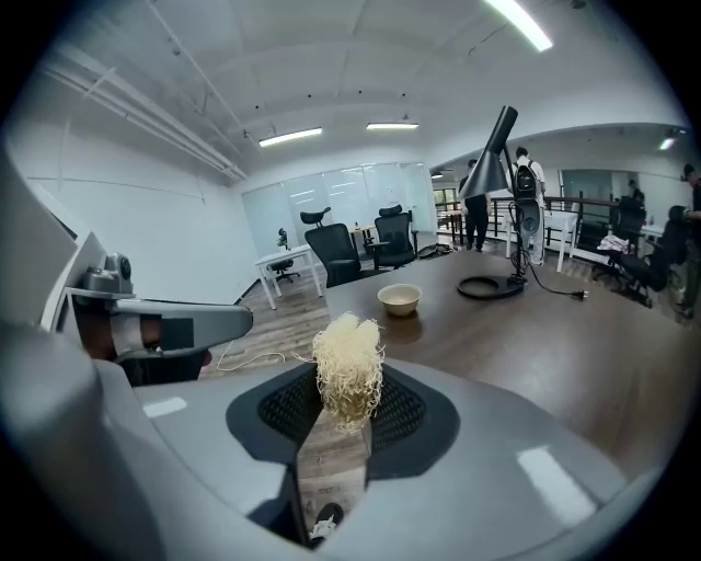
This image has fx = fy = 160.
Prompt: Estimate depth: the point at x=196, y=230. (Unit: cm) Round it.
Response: approx. 210 cm

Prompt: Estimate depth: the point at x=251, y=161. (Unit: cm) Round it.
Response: approx. 330 cm

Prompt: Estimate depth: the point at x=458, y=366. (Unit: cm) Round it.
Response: approx. 24 cm

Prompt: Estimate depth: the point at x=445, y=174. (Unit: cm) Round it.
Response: approx. 422 cm

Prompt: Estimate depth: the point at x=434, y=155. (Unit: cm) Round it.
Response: approx. 367 cm

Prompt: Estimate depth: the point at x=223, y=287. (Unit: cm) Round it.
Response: approx. 262 cm

